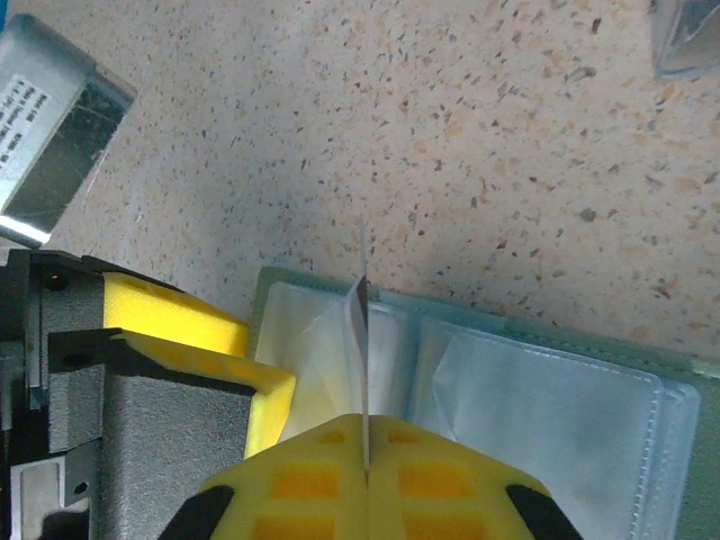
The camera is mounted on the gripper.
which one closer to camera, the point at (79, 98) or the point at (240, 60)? point at (79, 98)
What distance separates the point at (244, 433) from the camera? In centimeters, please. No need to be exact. 12
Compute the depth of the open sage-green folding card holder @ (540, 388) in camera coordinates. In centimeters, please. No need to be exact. 11
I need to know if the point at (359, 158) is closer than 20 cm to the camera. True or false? True
